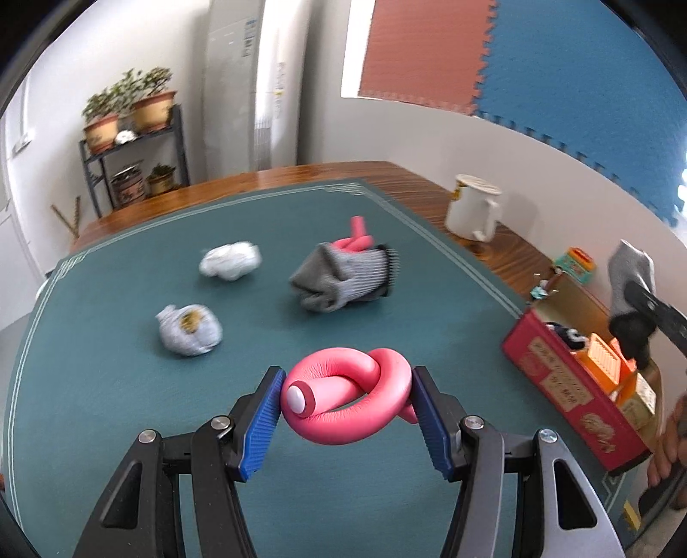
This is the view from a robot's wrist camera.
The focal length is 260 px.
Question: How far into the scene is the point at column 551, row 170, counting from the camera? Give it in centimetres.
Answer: Roughly 36.7 cm from the viewpoint.

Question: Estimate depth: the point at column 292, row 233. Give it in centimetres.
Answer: Around 38.7 cm.

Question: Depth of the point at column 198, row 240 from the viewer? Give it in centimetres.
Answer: It's about 36.5 cm away.

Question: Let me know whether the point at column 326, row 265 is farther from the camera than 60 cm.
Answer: no

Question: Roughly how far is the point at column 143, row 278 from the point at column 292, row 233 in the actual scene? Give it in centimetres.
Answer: My estimate is 23.8 cm.

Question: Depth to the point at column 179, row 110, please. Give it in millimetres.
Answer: Somewhere near 977 mm.

